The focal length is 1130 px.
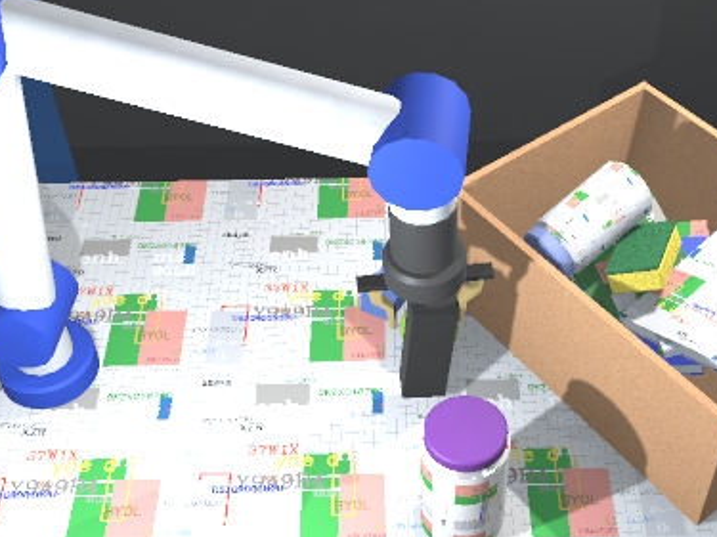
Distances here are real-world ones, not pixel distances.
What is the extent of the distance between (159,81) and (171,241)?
51.6 cm

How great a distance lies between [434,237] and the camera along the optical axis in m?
1.010

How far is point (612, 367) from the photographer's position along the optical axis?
110.7 centimetres

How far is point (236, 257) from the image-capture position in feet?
4.583

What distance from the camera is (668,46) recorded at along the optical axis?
1568 millimetres

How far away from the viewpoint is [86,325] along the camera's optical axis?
1331 millimetres

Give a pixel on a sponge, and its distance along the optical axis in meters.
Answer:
(643, 258), 1.131 meters

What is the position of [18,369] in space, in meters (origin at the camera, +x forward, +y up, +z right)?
(1.246, -0.109, -0.365)

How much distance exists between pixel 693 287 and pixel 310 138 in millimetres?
450

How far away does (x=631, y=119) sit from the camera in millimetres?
1346

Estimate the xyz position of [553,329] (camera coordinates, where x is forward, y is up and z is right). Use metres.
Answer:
(1.171, -0.064, 0.203)

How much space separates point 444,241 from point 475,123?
69.0 centimetres

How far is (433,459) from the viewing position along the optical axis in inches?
40.12

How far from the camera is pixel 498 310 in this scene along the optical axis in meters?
1.254

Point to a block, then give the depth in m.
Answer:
[427, 348], 1.149 m

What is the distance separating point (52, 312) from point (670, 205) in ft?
2.413

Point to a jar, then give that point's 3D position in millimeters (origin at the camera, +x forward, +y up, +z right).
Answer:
[591,218], at (1146, 51, 239)
